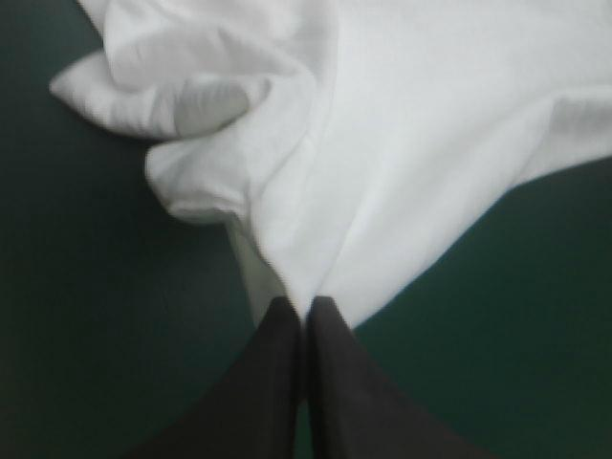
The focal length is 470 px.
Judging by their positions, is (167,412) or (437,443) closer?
(437,443)

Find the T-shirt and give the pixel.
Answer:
[402, 143]

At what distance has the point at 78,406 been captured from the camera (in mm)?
238

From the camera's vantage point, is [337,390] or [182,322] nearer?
[337,390]

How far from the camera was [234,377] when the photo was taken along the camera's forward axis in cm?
8.0

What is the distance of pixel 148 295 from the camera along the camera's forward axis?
0.812 feet

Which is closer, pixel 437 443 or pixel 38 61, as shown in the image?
pixel 437 443

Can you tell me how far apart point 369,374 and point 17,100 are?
0.726ft

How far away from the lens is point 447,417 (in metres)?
0.276

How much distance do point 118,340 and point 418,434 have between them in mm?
214

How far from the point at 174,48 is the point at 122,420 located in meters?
0.187

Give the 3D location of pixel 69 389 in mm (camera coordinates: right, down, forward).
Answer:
(-115, 91, 237)

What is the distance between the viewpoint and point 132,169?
24.3 centimetres

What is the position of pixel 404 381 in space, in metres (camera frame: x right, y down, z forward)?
(0.057, 0.099, 0.269)

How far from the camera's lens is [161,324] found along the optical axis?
249 millimetres

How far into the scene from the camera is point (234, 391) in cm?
7.5

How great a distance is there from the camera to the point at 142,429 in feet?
0.808

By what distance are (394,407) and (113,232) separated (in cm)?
20.4
